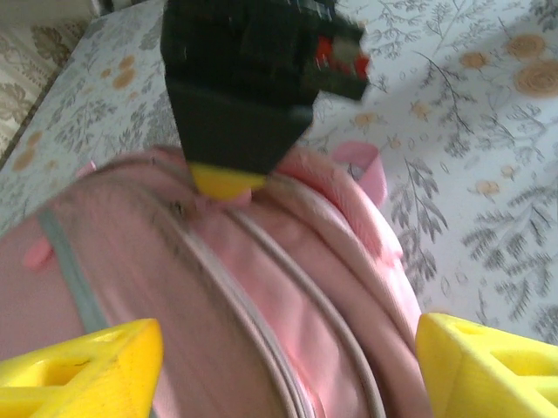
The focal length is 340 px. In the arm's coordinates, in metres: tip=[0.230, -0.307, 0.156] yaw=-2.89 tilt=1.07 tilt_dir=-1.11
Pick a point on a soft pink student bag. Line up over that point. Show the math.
Soft pink student bag: pixel (280, 296)
Where the gripper would land: (338, 363)
Offset right in the image ≈ -0.022 m
Offset up in the image ≈ 0.027 m
Image right, in the arm's axes = (cos(yaw), sin(yaw)) = (cos(-2.89), sin(-2.89)) = (-0.969, -0.249)
Image up, in the arm's axes = (-sin(yaw), cos(yaw)) = (0.249, -0.969)
Move = offset right × image right + offset up × image up = -0.022 × (-0.969, -0.249) + 0.027 × (0.249, -0.969) = (0.028, -0.021) m
Goal = tip + move = (0.230, -0.307) + (0.028, -0.021) = (0.258, -0.328) m
Distance to move = √(0.028² + (-0.021)²) = 0.035 m
Lined up before the move (within 0.02 m)? 0.035 ≥ 0.02, so no
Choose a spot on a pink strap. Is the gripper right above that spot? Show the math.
Pink strap: pixel (361, 154)
Where the gripper would land: (338, 363)
Offset right in the image ≈ 0.018 m
Offset up in the image ≈ 0.164 m
Image right, in the arm's axes = (cos(yaw), sin(yaw)) = (cos(-2.89), sin(-2.89)) = (-0.969, -0.249)
Image up, in the arm's axes = (-sin(yaw), cos(yaw)) = (0.249, -0.969)
Move = offset right × image right + offset up × image up = 0.018 × (-0.969, -0.249) + 0.164 × (0.249, -0.969) = (0.023, -0.163) m
Goal = tip + move = (0.230, -0.307) + (0.023, -0.163) = (0.253, -0.470) m
Distance to move = √(0.023² + (-0.163)²) = 0.165 m
Lined up (within 0.02 m)? 0.165 ≥ 0.02, so no
